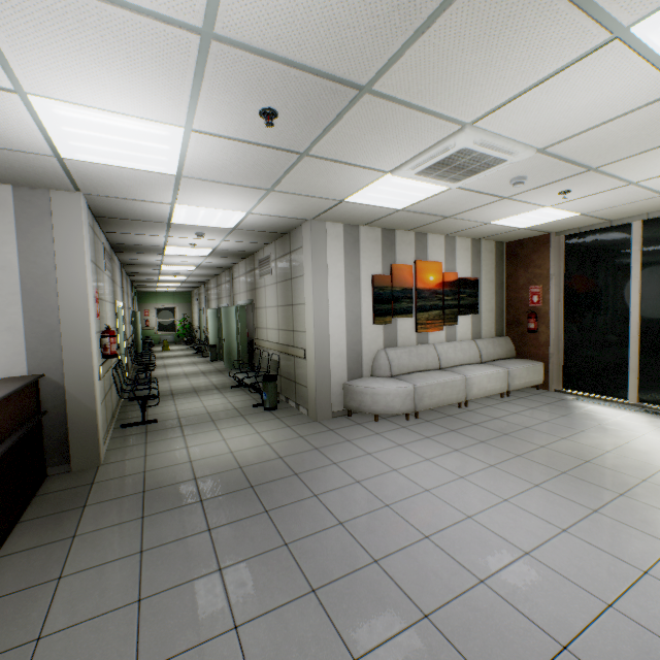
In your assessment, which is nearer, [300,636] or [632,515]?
[300,636]

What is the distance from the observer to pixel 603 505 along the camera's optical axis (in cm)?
297

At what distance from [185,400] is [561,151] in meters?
7.34

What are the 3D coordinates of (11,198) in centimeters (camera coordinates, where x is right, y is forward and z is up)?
(-349, 362, 144)

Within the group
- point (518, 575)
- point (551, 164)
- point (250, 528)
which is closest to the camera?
point (518, 575)

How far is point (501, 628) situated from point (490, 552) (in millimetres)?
623

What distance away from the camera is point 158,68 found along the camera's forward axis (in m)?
1.96

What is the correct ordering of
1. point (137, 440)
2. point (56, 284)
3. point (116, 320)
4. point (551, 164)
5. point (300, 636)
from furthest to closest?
1. point (116, 320)
2. point (137, 440)
3. point (56, 284)
4. point (551, 164)
5. point (300, 636)

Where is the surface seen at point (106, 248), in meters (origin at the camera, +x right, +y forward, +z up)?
(-4.04, 5.97, 1.48)

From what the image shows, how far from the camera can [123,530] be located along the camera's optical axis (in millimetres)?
2824

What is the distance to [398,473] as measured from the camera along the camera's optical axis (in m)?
3.66

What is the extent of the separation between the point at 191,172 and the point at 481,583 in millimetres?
4278

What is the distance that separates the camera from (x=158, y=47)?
181cm

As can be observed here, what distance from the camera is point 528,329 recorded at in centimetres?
713

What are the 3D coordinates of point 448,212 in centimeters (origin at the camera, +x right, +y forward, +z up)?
(184, 513, 182)

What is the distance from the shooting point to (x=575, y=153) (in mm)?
3223

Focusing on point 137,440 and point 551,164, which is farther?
point 137,440

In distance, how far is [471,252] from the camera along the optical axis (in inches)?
281

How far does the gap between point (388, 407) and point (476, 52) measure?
4.39 metres

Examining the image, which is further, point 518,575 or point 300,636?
point 518,575

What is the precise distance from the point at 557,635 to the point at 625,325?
608cm

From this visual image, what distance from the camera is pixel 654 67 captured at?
2.08m

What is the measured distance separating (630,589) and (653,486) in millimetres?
1737
